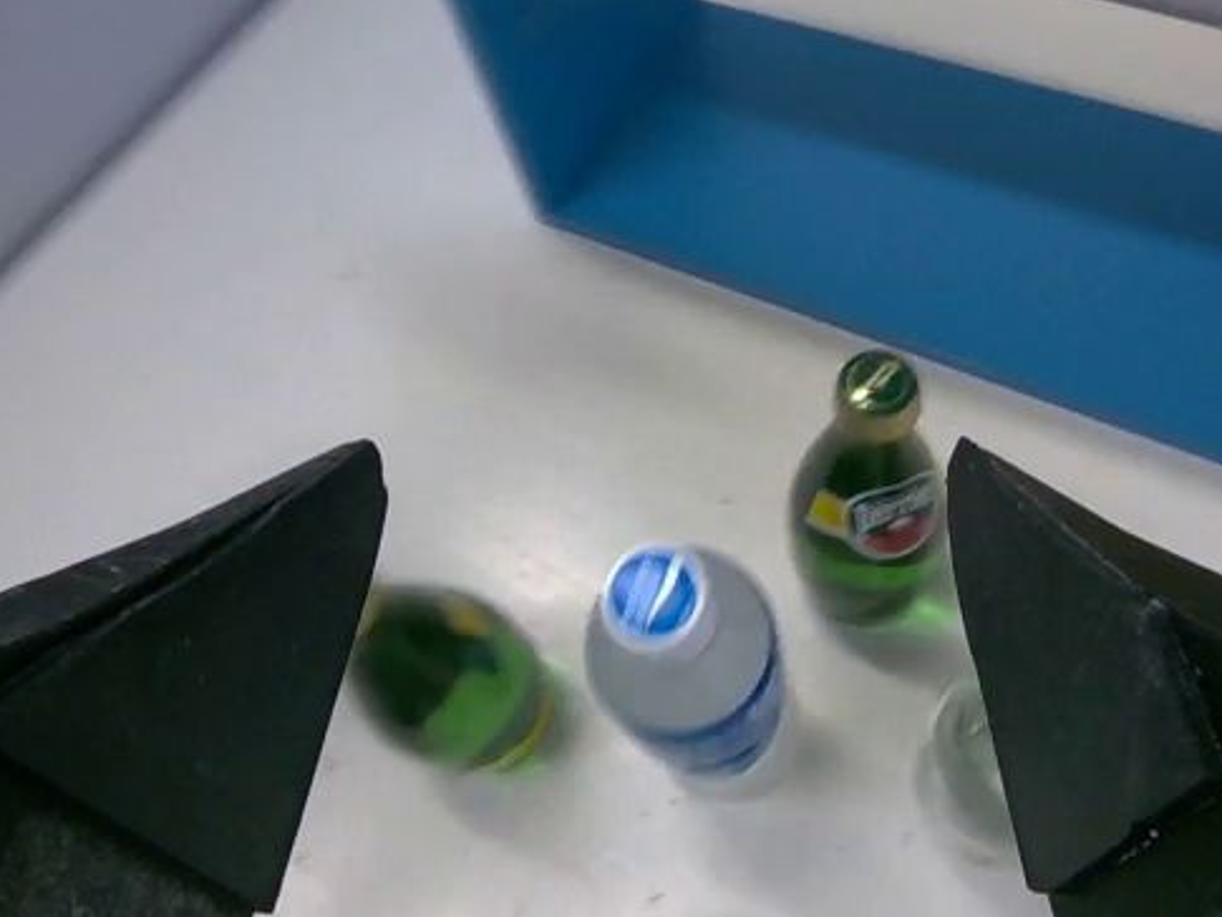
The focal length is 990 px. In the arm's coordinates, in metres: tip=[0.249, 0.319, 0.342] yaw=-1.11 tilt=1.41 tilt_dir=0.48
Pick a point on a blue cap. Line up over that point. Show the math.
Blue cap: pixel (656, 593)
Where the gripper would land: (766, 709)
Gap right in the picture ≈ -0.024 m
Gap up in the picture ≈ 0.021 m
Picture right, in the arm's axes = (cos(yaw), sin(yaw)) = (cos(-1.11), sin(-1.11)) = (0.445, -0.896)
Picture up, in the arm's axes = (-sin(yaw), cos(yaw)) = (0.896, 0.445)
Move = gap right × picture right + gap up × picture up = -0.024 × (0.445, -0.896) + 0.021 × (0.896, 0.445) = (0.008, 0.031) m
Goal = tip + move = (0.249, 0.319) + (0.008, 0.031) = (0.257, 0.350) m
Length of the move = √(0.008² + 0.031²) = 0.032 m
Lined up before the move (within 0.02 m)? 0.032 ≥ 0.02, so no
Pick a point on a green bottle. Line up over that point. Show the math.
Green bottle: pixel (449, 673)
Where the gripper would land: (766, 709)
Gap right in the picture ≈ -0.117 m
Gap up in the picture ≈ 0.021 m
Picture right, in the arm's axes = (cos(yaw), sin(yaw)) = (cos(-1.11), sin(-1.11)) = (0.445, -0.896)
Picture up, in the arm's axes = (-sin(yaw), cos(yaw)) = (0.896, 0.445)
Move = gap right × picture right + gap up × picture up = -0.117 × (0.445, -0.896) + 0.021 × (0.896, 0.445) = (-0.033, 0.114) m
Goal = tip + move = (0.249, 0.319) + (-0.033, 0.114) = (0.216, 0.433) m
Length of the move = √((-0.033)² + 0.114²) = 0.119 m
Lined up before the move (within 0.02 m)? 0.119 ≥ 0.02, so no
